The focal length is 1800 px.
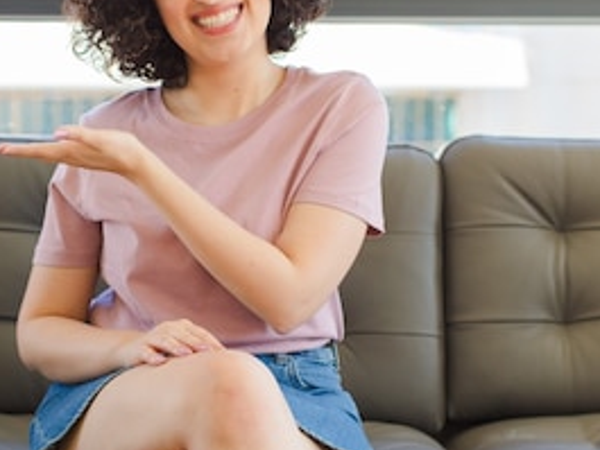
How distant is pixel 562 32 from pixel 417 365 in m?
0.91

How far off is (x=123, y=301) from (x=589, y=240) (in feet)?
2.59

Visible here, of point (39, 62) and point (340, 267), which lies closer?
point (340, 267)

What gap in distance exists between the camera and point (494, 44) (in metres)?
3.29

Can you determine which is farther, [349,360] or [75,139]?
[349,360]

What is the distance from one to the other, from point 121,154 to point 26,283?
2.18 ft

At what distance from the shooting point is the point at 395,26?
3.27 m

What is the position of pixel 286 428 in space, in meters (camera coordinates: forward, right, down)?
(1.83, -0.01, 0.21)

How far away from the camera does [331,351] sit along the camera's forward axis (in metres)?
2.30

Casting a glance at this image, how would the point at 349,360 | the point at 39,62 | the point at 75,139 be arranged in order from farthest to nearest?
1. the point at 39,62
2. the point at 349,360
3. the point at 75,139

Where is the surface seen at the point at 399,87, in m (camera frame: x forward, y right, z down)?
(3.29, 0.18, -0.25)

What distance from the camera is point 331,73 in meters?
2.37

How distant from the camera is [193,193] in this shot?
2.09 m

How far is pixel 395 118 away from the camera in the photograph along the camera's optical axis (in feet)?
10.8

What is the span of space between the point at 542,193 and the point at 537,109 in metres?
0.61

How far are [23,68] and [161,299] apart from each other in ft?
3.69

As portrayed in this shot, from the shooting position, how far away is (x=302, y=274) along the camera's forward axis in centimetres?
213

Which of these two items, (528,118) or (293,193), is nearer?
(293,193)

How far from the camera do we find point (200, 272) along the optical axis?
2.24 m

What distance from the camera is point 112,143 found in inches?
80.7

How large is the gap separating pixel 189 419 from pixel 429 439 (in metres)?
0.74

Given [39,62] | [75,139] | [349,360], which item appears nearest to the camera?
[75,139]

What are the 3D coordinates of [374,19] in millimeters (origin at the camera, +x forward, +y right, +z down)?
(3217, 132, -366)
